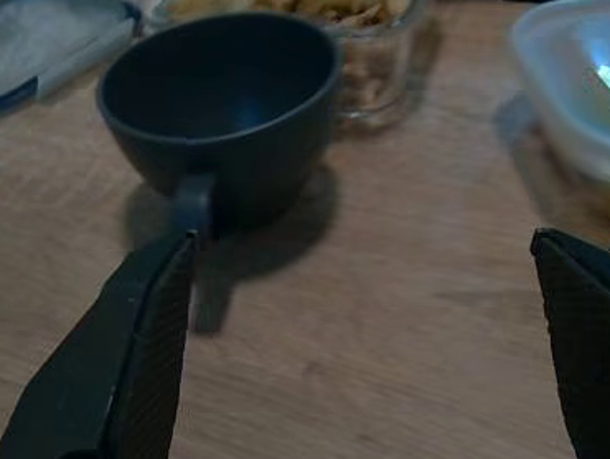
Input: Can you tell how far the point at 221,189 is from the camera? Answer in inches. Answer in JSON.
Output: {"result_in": 9.5}
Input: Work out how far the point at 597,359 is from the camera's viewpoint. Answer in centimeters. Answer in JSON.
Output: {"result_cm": 8.7}
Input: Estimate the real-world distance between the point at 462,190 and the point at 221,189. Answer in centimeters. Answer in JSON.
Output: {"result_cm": 10.4}
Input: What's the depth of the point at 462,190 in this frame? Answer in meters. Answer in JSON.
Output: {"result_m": 0.281}
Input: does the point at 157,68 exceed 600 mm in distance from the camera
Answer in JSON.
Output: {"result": false}
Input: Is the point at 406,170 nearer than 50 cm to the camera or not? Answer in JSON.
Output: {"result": true}
